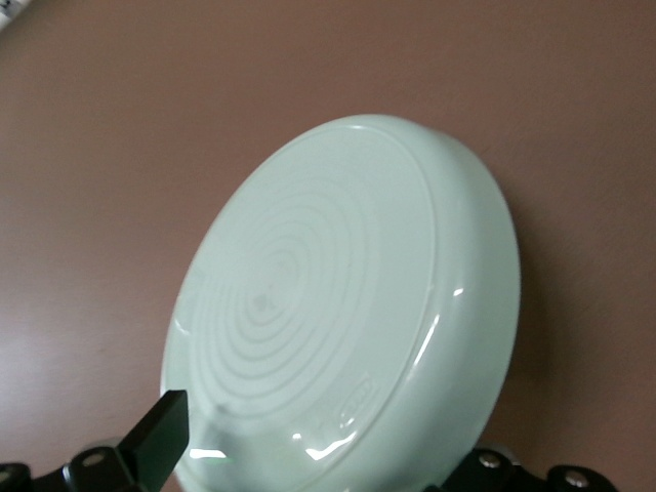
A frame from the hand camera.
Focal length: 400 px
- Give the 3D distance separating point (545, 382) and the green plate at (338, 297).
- 3.2 in
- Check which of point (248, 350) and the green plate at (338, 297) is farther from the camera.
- Point (248, 350)
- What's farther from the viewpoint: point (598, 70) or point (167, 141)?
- Point (167, 141)
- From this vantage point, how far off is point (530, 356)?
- 5.8 in
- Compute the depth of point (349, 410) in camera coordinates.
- 4.5 in
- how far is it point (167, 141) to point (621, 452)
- 12.8 in
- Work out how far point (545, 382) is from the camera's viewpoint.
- 5.6 in
